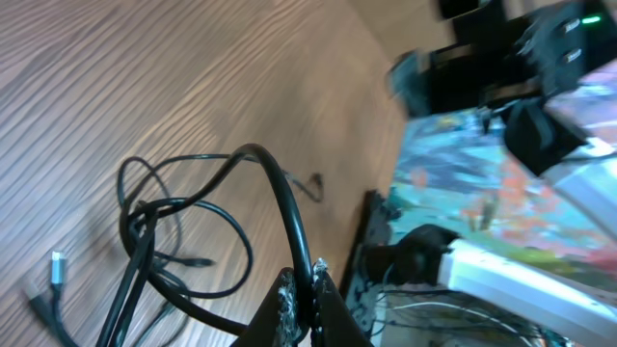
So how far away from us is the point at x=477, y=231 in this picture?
It's roughly 130.5 cm from the lens.

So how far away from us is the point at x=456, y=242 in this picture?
It's roughly 43.7 cm from the lens.

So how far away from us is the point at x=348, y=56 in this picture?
It's roughly 69.9 cm from the lens.

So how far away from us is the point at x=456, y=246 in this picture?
It's roughly 42.9 cm from the lens.

